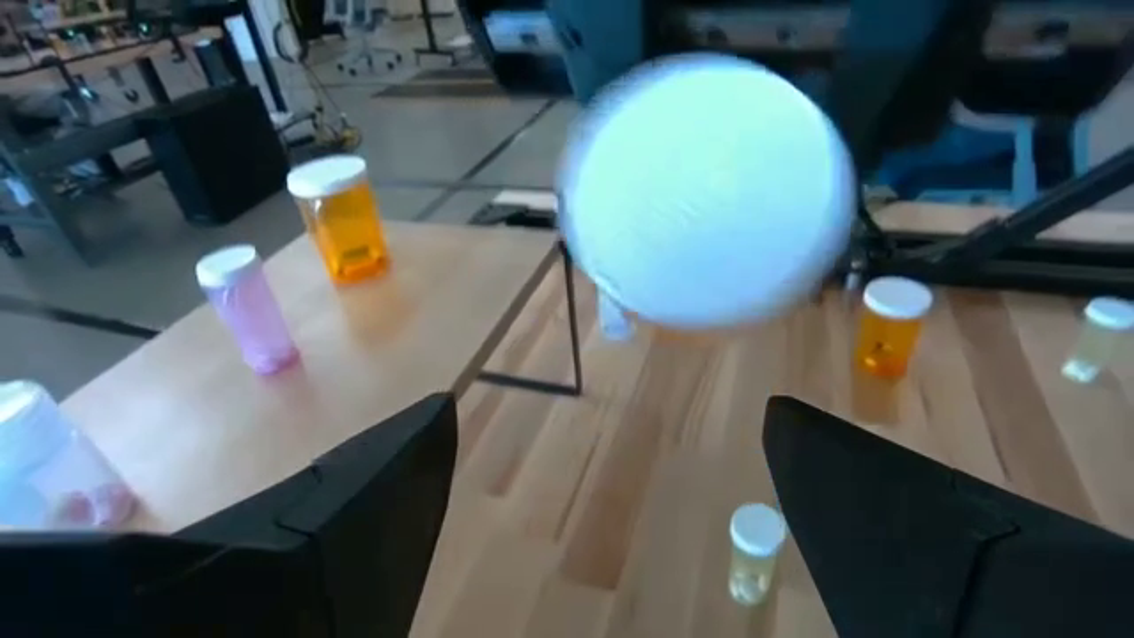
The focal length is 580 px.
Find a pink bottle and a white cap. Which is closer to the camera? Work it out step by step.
Pink bottle: at (231, 268), depth ~ 26.3 cm
White cap: at (899, 298), depth ~ 42.8 cm
Compare the depths: 26.3 < 42.8
Closer to the camera: pink bottle
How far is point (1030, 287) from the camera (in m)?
0.519
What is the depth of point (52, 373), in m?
2.111
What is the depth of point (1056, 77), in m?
0.157
